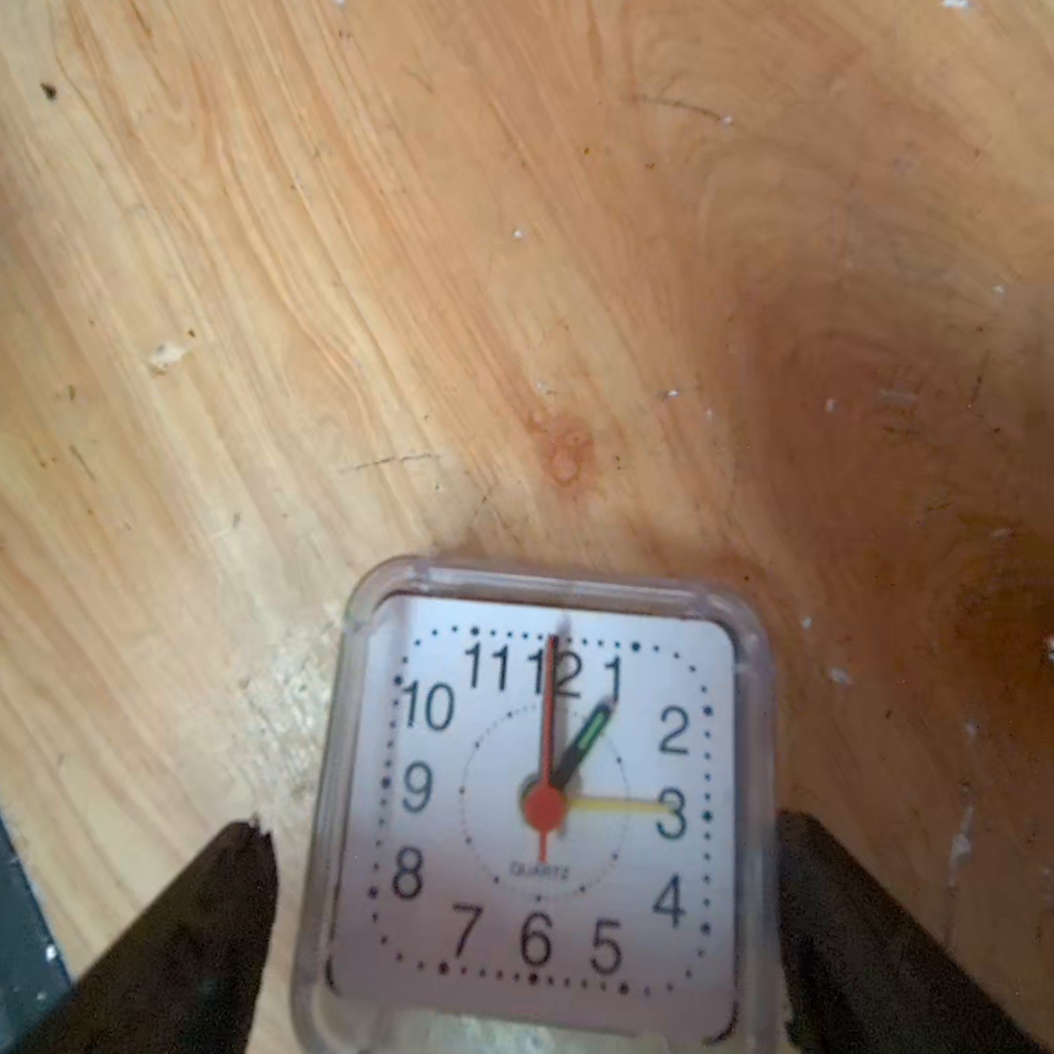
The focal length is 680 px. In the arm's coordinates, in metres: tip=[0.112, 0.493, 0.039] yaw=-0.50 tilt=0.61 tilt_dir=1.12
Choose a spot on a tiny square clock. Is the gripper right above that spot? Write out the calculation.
Tiny square clock: at (540, 803)
Where the gripper would land: (523, 854)
Error right in the picture ≈ 0.002 m
Error up in the picture ≈ 0.007 m
Picture right, in the arm's axes = (cos(yaw), sin(yaw)) = (cos(-0.50), sin(-0.50)) = (0.878, -0.479)
Picture up, in the arm's axes = (-sin(yaw), cos(yaw)) = (0.479, 0.878)
Move = error right × picture right + error up × picture up = 0.002 × (0.878, -0.479) + 0.007 × (0.479, 0.878) = (0.005, 0.005) m
New position = tip + move = (0.112, 0.493) + (0.005, 0.005) = (0.117, 0.498) m
Distance to move = √(0.005² + 0.005²) = 0.007 m
Lined up (within 0.02 m)? 0.007 < 0.02, so yes
